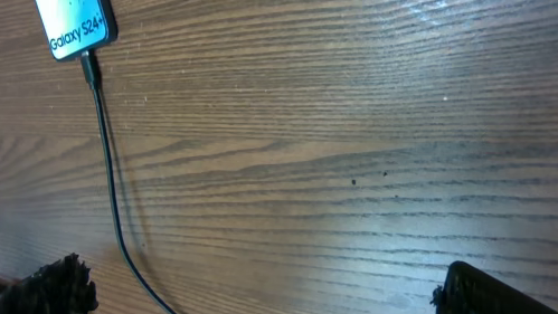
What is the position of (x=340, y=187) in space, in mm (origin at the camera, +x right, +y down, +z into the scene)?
(35, 17, 208)

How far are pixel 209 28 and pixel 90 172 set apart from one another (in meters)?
0.182

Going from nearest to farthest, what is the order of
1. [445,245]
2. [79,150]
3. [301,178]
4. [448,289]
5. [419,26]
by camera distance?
[448,289] < [419,26] < [445,245] < [301,178] < [79,150]

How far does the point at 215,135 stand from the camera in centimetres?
23.9

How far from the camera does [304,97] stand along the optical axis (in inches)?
7.99

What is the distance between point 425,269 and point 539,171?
7.5cm

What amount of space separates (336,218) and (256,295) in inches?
3.67

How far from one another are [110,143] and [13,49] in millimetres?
138

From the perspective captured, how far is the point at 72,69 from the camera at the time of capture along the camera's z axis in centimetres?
28.9

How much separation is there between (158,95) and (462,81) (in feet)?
0.622

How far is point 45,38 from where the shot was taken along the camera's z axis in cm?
29.4

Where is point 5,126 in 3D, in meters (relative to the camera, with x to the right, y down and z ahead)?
(-0.283, -0.031, 0.364)

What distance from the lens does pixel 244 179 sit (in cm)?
23.8

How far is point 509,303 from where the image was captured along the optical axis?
0.237 feet

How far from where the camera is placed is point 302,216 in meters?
0.226

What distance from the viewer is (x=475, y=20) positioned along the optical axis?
156 mm

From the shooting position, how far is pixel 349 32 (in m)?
0.182

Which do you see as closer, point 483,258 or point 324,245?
point 483,258

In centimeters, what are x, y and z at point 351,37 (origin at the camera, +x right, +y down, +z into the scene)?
(3.7, -6.0, 18.2)

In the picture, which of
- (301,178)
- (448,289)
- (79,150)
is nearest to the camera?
(448,289)

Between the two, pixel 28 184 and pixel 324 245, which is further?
pixel 28 184

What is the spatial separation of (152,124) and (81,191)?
125 mm
